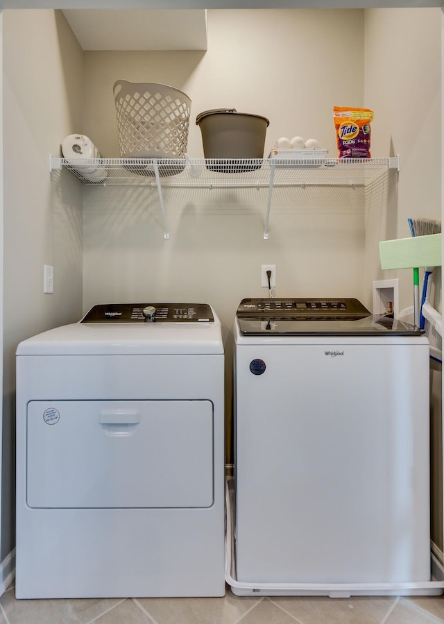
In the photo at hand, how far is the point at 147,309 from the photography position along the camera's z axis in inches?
67.1

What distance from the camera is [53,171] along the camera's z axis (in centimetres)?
166

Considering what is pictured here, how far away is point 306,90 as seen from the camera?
2.03 meters

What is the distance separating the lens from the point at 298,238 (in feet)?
6.70

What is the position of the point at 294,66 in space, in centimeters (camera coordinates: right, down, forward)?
(39, -132, 203)

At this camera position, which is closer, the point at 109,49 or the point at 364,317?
the point at 364,317

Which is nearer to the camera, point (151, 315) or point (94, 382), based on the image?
point (94, 382)

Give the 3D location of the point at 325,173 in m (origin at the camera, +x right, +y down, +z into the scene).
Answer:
(0.54, -0.72, 1.96)

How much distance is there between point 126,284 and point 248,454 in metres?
1.19

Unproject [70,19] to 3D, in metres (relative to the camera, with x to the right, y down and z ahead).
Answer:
(-0.71, -1.38, 1.77)

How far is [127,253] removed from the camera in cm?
205

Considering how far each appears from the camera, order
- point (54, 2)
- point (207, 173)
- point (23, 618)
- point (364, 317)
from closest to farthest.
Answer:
point (54, 2) < point (23, 618) < point (364, 317) < point (207, 173)

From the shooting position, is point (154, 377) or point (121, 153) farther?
point (121, 153)

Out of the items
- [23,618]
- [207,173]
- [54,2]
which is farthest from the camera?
[207,173]

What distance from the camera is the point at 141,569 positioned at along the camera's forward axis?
122cm

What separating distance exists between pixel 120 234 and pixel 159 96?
0.73m

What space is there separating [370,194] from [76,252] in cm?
155

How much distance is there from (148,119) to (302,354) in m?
1.19

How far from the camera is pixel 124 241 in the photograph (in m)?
2.05

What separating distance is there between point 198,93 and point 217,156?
1.94 feet

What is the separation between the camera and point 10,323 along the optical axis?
4.37 ft

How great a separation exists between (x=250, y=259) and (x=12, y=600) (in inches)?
66.7

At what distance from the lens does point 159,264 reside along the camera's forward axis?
2049 mm
